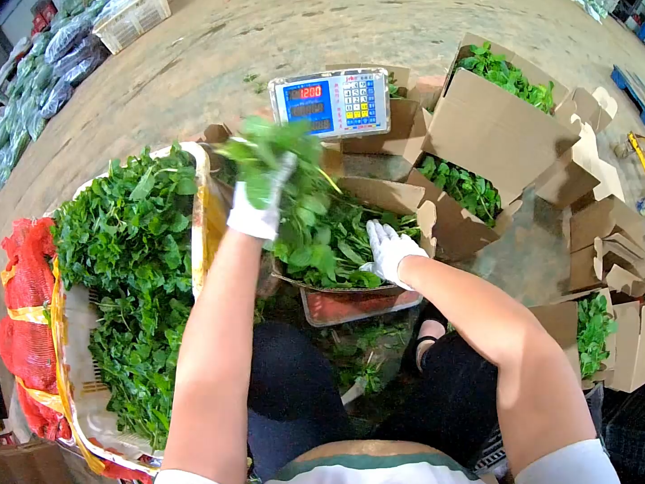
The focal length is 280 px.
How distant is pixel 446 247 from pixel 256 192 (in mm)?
557

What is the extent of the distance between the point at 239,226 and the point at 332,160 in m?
0.487

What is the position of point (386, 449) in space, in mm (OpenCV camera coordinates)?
(60, 207, 212)

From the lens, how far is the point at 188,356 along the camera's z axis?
23.7cm

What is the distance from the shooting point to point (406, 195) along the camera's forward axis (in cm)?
47.2

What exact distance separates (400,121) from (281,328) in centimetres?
66.8

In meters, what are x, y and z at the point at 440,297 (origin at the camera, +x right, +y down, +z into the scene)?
(0.147, 0.069, 0.318)

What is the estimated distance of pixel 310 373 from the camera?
2.147ft

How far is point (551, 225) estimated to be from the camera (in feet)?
2.467

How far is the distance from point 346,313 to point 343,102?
1.534 ft

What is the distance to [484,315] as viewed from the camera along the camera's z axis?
0.835 feet

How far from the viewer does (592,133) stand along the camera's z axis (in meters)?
0.520

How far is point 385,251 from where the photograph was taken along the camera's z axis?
45.9 cm

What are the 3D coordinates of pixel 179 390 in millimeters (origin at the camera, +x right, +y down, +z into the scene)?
(-146, 145, 220)

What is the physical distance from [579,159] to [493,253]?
1.413 ft

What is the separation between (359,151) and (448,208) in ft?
1.178

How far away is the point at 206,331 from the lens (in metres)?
0.248

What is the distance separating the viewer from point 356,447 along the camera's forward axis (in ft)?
0.722

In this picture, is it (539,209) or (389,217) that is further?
(539,209)

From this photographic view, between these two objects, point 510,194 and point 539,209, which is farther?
point 539,209
